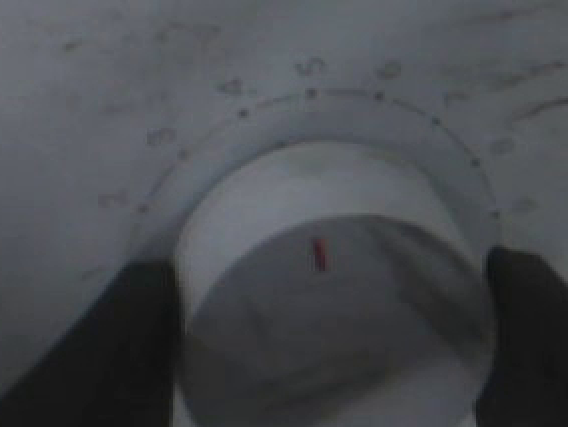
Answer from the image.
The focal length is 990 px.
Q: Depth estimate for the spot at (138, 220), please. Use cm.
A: approximately 12.3 centimetres
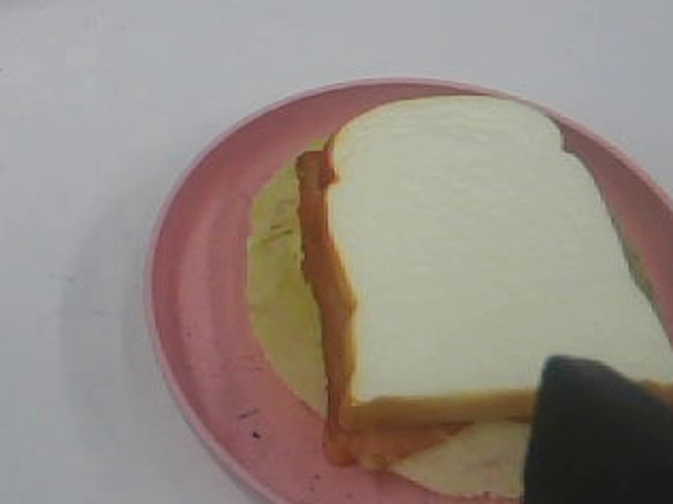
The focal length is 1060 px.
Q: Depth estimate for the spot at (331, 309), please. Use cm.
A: approximately 37.3 centimetres
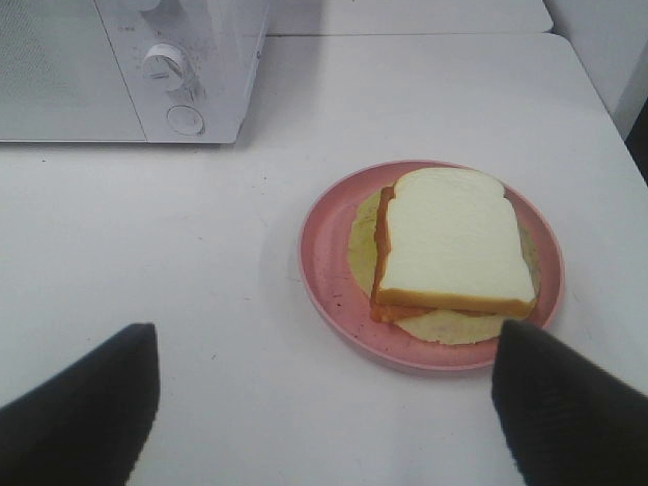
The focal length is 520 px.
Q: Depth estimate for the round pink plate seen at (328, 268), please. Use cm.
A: approximately 42.9 centimetres
